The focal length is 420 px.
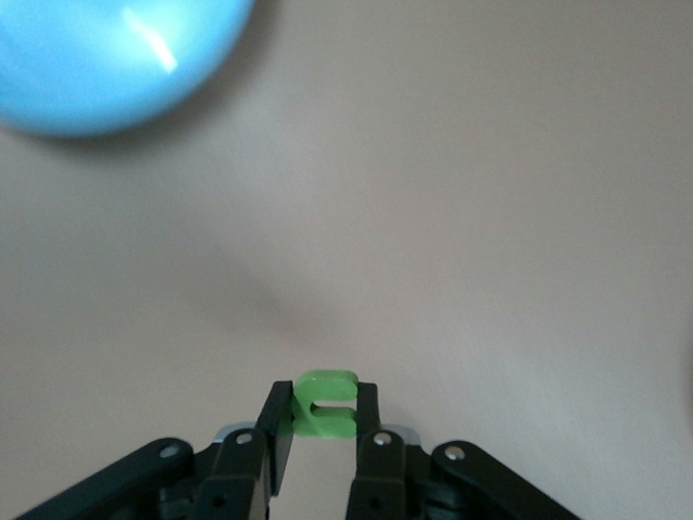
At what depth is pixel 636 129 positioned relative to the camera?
0.24m

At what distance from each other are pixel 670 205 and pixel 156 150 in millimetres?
291

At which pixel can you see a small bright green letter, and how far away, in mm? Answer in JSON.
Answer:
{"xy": [306, 406], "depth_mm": 149}

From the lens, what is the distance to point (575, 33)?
23.8 cm

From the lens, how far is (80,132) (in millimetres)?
223

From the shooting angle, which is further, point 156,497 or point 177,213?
point 177,213

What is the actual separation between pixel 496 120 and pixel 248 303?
172 mm

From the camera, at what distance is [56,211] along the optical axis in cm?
23.0

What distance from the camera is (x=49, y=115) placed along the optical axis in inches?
8.32

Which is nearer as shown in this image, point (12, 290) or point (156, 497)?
point (156, 497)

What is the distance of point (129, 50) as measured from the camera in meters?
0.23

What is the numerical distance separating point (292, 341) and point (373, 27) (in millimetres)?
182

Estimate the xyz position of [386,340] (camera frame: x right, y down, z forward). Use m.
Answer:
(0.020, 0.042, 0.231)

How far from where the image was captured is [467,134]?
0.23 meters

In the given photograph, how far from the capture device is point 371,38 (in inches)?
9.28

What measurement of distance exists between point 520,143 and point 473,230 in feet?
0.18

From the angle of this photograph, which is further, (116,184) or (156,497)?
(116,184)

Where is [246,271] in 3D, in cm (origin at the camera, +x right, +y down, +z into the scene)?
(-5.7, 0.4, 23.1)
